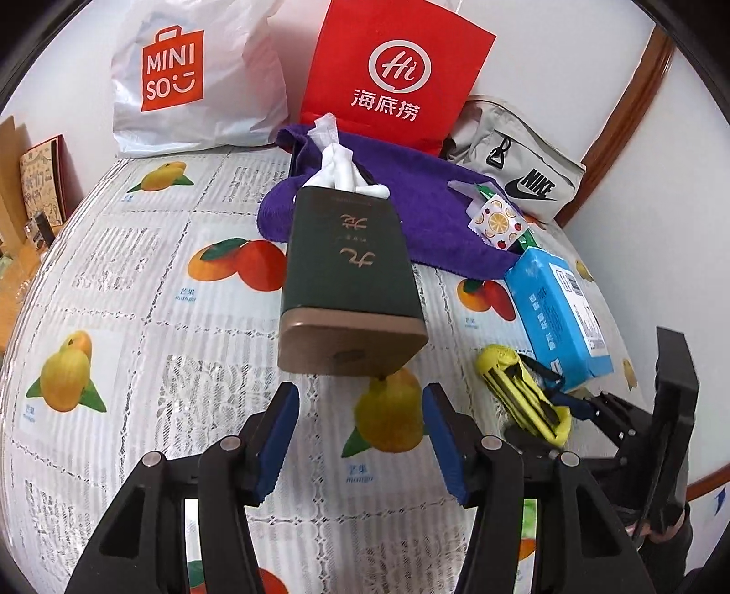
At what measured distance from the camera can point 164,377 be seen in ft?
0.472

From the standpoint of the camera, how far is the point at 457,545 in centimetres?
13.7

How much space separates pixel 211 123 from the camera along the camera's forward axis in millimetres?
236

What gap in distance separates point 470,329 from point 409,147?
29.9 cm

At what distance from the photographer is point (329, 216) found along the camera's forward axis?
17.3 cm

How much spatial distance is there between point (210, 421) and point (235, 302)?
8.7 cm

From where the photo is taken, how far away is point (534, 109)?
39.8 centimetres

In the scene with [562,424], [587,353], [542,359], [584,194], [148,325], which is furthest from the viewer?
[584,194]

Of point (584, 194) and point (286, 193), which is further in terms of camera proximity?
point (584, 194)

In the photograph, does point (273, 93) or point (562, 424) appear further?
point (273, 93)

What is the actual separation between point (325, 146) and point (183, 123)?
0.587ft

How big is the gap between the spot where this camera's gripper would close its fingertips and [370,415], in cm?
5.5

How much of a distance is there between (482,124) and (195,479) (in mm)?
533

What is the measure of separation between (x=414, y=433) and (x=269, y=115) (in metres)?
0.389

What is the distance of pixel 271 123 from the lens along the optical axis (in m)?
0.292

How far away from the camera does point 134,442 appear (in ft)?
0.377

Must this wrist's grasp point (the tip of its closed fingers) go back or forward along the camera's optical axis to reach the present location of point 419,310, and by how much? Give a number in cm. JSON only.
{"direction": "forward", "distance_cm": 2.4}

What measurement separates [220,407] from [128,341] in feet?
0.280

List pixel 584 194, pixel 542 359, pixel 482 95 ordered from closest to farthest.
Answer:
pixel 542 359
pixel 482 95
pixel 584 194

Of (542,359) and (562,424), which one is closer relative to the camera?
(562,424)

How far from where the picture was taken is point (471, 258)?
26.3 centimetres

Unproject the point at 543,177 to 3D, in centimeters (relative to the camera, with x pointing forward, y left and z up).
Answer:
(39.9, -34.5, 26.2)

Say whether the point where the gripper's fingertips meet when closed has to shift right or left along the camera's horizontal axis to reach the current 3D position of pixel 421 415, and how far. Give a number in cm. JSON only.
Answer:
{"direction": "right", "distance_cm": 4.3}

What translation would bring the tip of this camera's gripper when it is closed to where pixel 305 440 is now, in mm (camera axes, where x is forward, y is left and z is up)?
(24, 33, -39)

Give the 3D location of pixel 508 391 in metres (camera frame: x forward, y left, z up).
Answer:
(0.193, -0.115, -0.058)

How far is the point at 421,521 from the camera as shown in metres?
0.144

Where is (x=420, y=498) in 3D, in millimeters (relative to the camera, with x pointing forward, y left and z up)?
(152, -39, -118)
